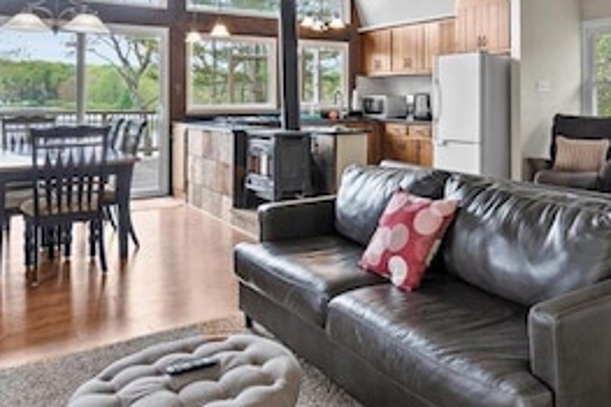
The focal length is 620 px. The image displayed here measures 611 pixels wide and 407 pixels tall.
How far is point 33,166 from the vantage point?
4332 mm

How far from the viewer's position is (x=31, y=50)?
6.91 metres

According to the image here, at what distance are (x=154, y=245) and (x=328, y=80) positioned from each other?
4.38m

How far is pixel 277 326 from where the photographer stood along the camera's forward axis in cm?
298

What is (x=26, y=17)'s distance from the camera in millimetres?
4954

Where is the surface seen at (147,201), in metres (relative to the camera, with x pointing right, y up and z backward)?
(-1.70, 0.11, -7.41)

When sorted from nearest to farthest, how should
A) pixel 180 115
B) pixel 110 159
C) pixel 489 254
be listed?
pixel 489 254 < pixel 110 159 < pixel 180 115

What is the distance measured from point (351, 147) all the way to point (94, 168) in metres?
2.15

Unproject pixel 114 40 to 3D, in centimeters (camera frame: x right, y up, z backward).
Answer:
(-213, 191, -729)

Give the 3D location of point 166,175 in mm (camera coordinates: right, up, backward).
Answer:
(-1579, 404, -7728)

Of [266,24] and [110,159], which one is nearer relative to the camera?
[110,159]

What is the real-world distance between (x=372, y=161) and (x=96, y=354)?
5.30m

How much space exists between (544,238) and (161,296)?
2497 mm

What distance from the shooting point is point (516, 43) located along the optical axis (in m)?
5.84

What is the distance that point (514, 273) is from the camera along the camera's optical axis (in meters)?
2.27

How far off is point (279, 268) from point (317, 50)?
20.5ft

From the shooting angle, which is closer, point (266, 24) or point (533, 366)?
point (533, 366)

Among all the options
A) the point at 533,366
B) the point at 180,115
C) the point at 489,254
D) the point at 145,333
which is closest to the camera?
the point at 533,366

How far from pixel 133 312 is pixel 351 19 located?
6.12 m

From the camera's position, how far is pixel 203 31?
25.1 ft

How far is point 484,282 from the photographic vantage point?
95.1 inches

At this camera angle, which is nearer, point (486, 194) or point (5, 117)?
point (486, 194)

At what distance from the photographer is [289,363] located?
2.02 m
